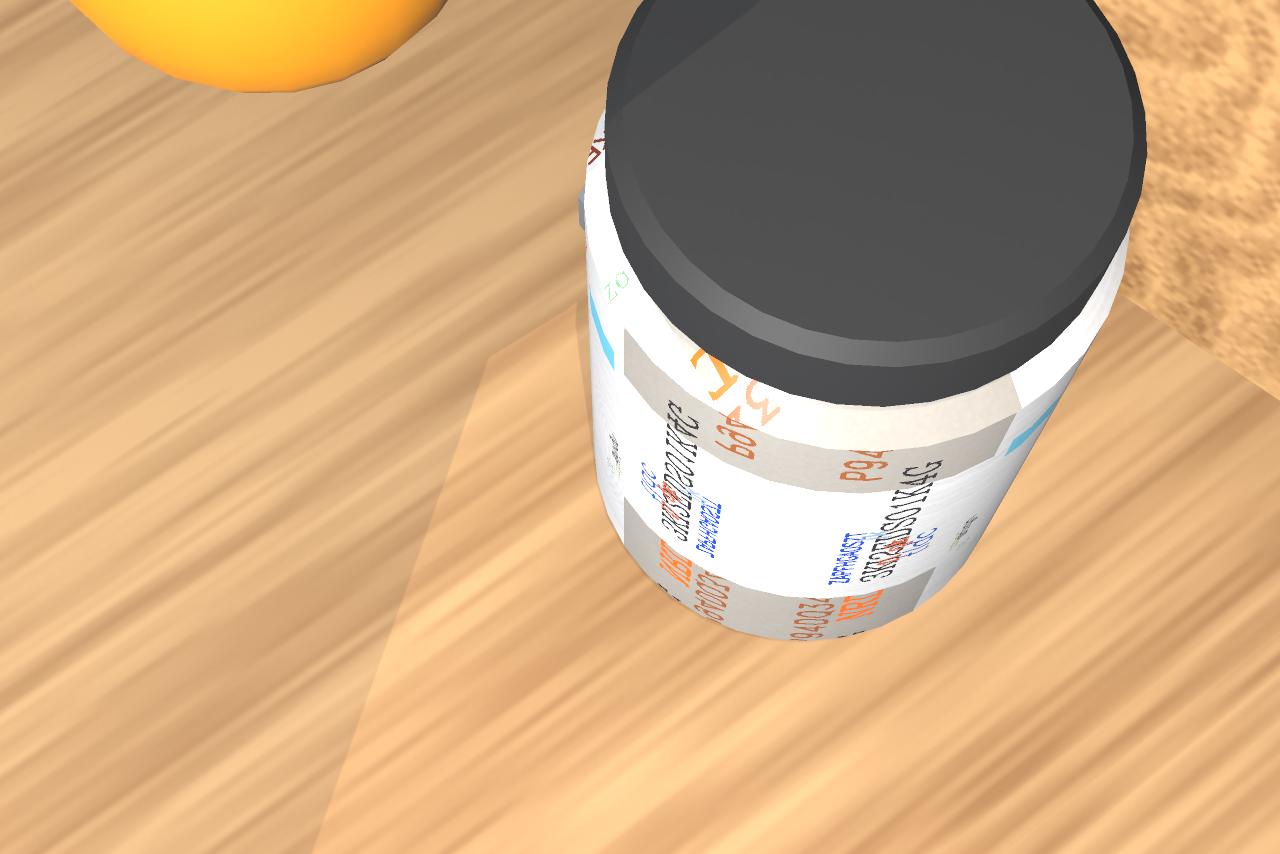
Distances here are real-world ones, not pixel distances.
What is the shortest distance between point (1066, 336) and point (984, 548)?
0.091 meters

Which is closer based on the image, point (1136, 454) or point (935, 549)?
point (935, 549)

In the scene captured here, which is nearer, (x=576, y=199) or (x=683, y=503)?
(x=683, y=503)

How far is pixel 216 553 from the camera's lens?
0.976ft

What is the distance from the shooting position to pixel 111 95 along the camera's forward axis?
1.078ft

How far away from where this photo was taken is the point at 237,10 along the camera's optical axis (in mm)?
282

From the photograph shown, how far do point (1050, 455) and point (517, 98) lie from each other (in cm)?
11.2

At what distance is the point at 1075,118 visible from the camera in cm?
20.4

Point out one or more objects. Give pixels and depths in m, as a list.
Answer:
- jar [844, 286]: 0.196 m

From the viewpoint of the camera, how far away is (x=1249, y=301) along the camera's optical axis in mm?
293

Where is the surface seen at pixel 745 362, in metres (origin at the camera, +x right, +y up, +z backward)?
(0.012, 0.007, -0.203)

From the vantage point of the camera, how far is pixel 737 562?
10.13 inches

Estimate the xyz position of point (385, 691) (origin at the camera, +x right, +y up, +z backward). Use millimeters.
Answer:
(-40, -41, -289)

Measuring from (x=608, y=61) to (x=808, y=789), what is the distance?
5.27 inches

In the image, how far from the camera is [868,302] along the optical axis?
0.195 meters

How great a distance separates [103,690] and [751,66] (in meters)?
0.151

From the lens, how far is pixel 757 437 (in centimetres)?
21.4

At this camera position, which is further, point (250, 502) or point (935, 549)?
point (250, 502)
